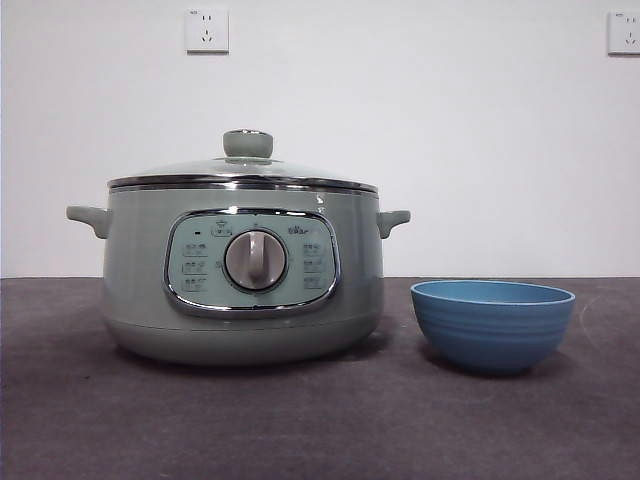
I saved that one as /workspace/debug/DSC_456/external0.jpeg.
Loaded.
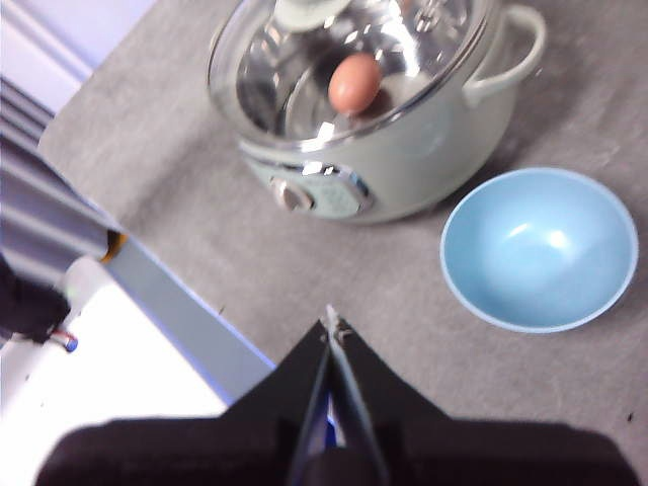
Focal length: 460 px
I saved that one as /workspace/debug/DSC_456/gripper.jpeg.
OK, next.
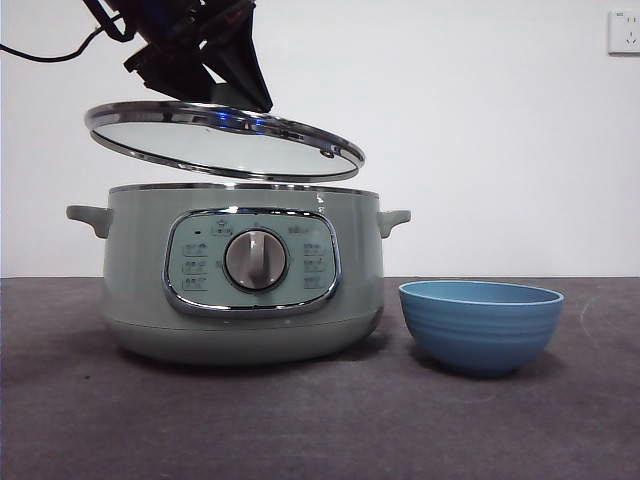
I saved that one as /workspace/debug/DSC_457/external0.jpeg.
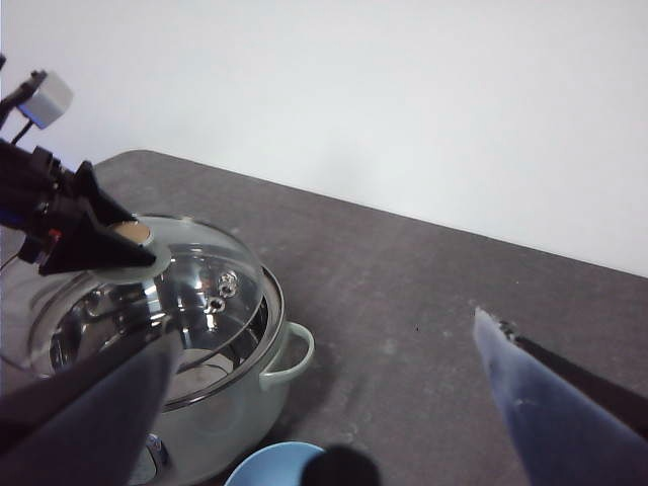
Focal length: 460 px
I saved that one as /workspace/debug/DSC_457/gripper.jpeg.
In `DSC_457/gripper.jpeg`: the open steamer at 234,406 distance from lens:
15.6 inches.
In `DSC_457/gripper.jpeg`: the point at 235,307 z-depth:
20.5 inches.
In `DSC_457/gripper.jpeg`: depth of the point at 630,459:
3.0 inches.
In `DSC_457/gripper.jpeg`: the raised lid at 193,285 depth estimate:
20.8 inches.
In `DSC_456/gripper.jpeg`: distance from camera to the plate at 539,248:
13.8 inches.
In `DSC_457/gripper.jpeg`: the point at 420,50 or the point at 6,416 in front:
The point at 6,416.
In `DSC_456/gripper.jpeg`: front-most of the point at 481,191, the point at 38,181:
The point at 481,191.
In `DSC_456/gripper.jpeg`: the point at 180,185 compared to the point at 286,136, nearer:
The point at 286,136.
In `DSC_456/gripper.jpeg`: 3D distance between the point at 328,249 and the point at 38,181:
52.6 inches.
